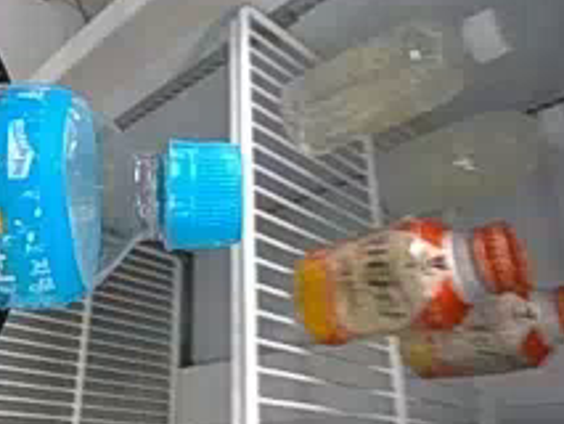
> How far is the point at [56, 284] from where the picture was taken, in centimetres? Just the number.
14.2
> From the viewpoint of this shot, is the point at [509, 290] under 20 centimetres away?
No
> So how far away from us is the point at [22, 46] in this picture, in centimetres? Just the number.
119.1
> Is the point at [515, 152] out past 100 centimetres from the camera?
No
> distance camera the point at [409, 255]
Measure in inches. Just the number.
13.2
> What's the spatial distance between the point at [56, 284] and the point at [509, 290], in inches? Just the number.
10.1
